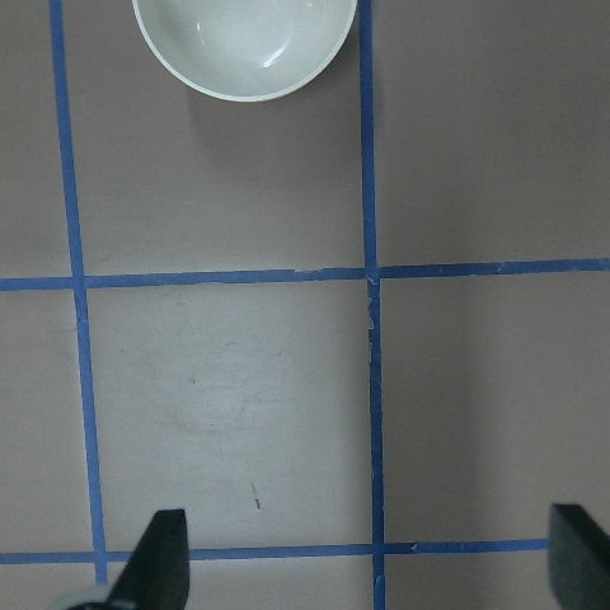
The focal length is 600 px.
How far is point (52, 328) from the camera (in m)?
0.49
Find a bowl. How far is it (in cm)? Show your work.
Location: (234, 50)
Endpoints: (153, 50), (337, 50)
Size in pixels = 337 − 153 = 184 px
True size ≈ 13.0 cm
Depth = focal length × true size / size in pixels = 600 × 13.0 / 184 = 42.4 cm
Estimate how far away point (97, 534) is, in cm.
52.7
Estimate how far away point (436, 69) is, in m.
0.46
